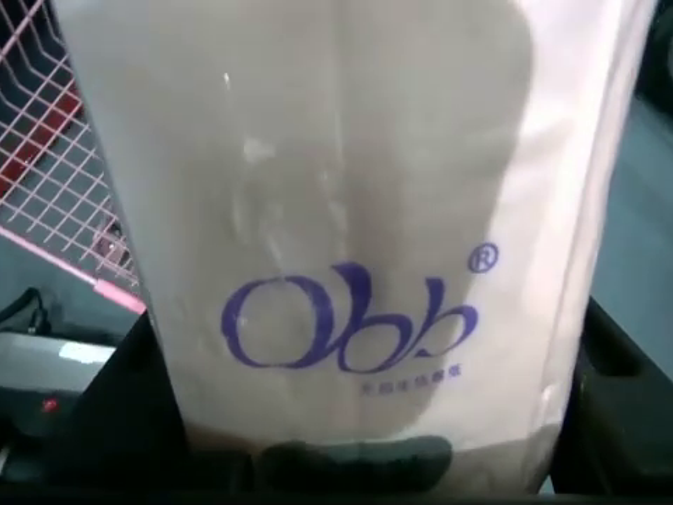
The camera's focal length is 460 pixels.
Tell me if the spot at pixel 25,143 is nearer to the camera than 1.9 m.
yes

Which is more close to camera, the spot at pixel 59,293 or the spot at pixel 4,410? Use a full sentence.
Between the spot at pixel 59,293 and the spot at pixel 4,410, the lens is nearest to the spot at pixel 4,410.

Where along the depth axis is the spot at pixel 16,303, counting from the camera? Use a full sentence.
The range from the camera to the spot at pixel 16,303 is 0.952 m.

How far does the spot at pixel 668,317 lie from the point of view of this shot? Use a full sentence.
The camera's distance to the spot at pixel 668,317 comes out to 1.345 m.

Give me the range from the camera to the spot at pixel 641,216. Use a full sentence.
The estimated depth of the spot at pixel 641,216 from the camera is 1.346 m.

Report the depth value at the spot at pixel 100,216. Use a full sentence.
The distance between the lens and the spot at pixel 100,216 is 1.088 m.

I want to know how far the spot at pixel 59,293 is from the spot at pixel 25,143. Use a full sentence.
Going straight from the spot at pixel 59,293 to the spot at pixel 25,143 covers 0.337 m.

